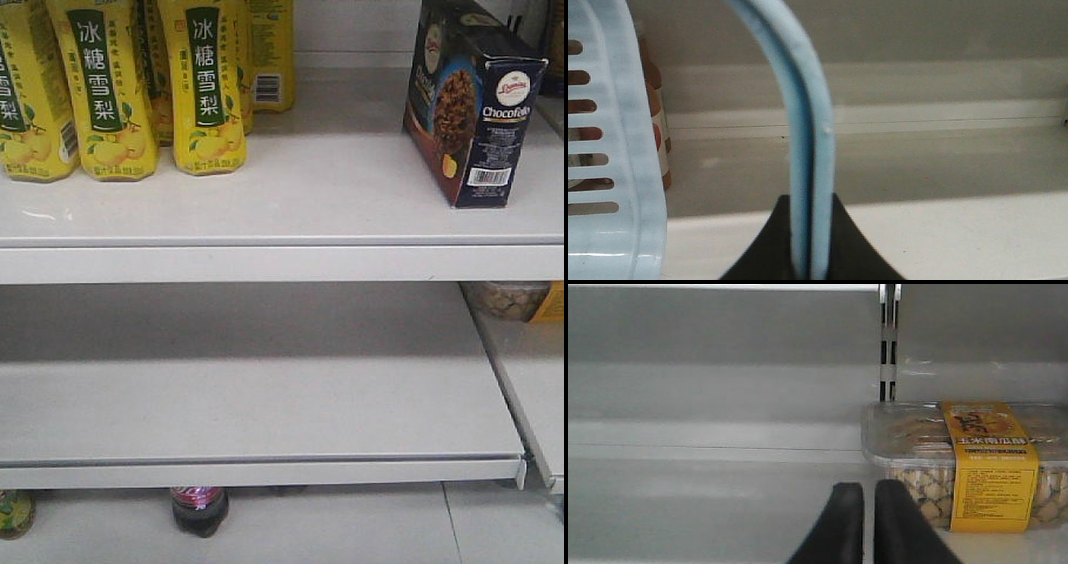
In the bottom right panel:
Is the breadth of the yellow label at (x=988, y=463) smaller than 5 centimeters?
=> no
Find the distance between the yellow label at (x=988, y=463) and the camera.
=> 48.6 centimeters
